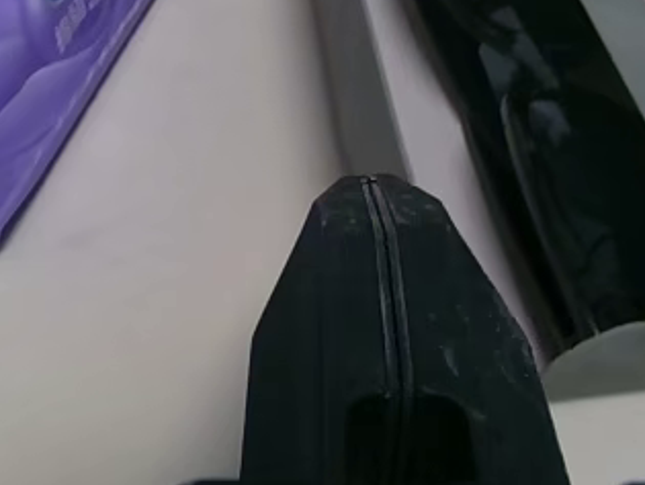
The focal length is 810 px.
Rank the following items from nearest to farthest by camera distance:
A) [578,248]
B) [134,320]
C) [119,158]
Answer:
[578,248] → [134,320] → [119,158]

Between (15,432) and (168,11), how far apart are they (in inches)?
5.39

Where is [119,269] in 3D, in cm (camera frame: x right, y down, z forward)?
(-4.7, 0.6, 18.9)

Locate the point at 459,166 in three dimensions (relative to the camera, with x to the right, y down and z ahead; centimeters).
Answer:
(3.4, -1.9, 19.8)

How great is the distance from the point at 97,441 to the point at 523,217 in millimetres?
97

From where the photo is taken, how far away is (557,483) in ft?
0.248

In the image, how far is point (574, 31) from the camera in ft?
0.618

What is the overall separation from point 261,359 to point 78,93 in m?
0.144

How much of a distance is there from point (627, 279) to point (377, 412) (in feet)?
0.276

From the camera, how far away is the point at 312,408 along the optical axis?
82 mm

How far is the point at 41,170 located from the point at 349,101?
3.10 inches

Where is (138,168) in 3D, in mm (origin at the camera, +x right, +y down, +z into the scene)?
(-48, -19, 207)

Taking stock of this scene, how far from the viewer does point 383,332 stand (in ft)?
0.287

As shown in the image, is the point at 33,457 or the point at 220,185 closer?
the point at 33,457

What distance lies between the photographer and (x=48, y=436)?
0.165 m

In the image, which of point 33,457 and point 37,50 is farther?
point 37,50

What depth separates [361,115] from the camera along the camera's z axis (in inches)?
7.01

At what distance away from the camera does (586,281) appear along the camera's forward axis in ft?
0.491

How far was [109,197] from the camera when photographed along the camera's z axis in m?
0.202

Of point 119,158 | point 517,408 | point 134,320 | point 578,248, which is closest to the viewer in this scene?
point 517,408

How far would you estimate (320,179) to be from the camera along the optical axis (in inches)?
7.91

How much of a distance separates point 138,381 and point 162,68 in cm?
9.9

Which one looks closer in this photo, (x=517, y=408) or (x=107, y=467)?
(x=517, y=408)
